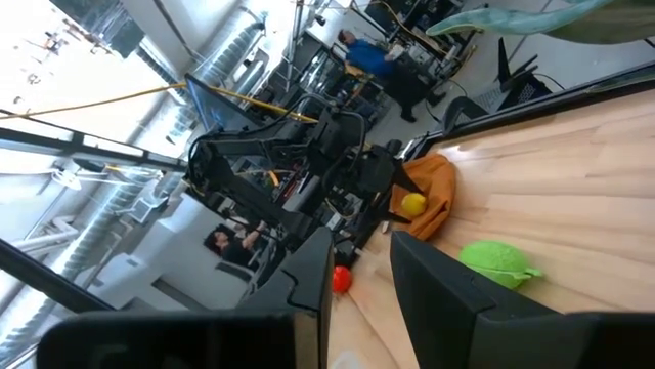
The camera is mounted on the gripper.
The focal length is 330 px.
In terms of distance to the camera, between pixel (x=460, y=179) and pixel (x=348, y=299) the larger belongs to pixel (x=348, y=299).
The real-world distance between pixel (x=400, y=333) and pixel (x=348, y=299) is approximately 0.219 m.
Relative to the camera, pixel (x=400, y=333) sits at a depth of 0.442 m.
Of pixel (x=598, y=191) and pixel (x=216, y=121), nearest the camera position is pixel (x=598, y=191).
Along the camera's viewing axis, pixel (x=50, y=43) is 2.403 m out.
